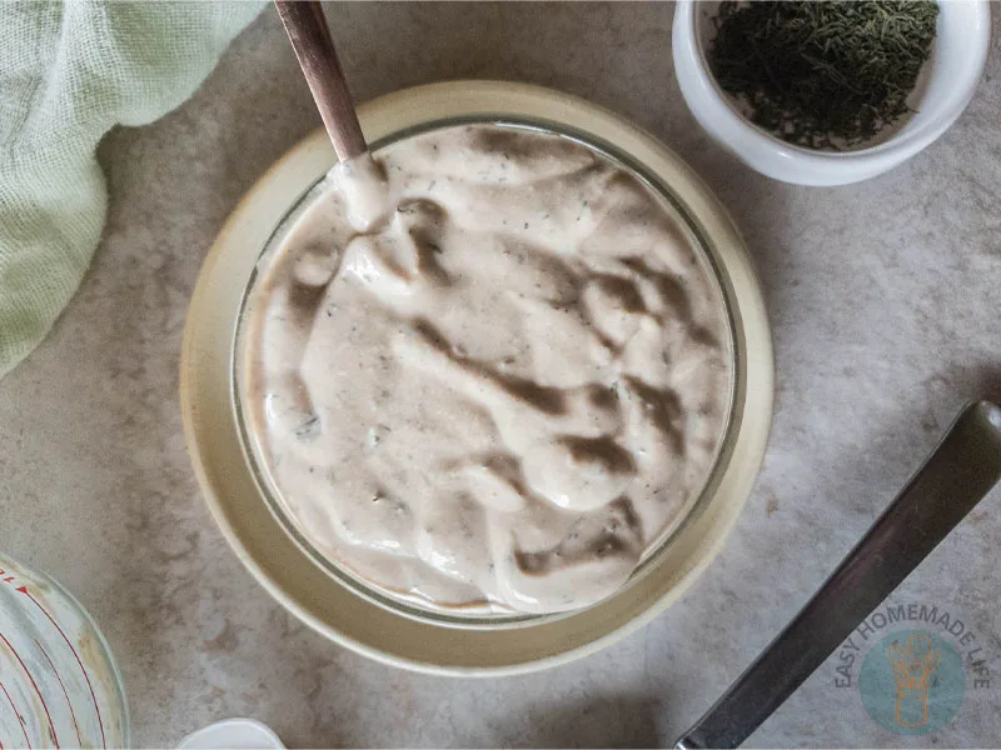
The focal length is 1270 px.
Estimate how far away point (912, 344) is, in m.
0.36
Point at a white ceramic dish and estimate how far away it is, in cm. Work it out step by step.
Pixel: (297, 561)
Opposite edges: (212, 511), (752, 271)
Span in the image = sqrt((752 - 212)^2 + (511 - 271)^2) = 591 px
True span: about 15.2 cm
Distance = focal length * true span / span in the image = 1270 * 15.2 / 591 = 32.7 cm
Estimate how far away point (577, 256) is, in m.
0.29
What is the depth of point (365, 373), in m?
0.29
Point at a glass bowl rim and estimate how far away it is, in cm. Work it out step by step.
Pixel: (657, 544)
Opposite edges: (297, 544), (687, 210)
Span in the image = sqrt((687 - 297)^2 + (544 - 210)^2) = 513 px
True span: about 12.3 cm
Distance = focal length * true span / span in the image = 1270 * 12.3 / 513 = 30.5 cm
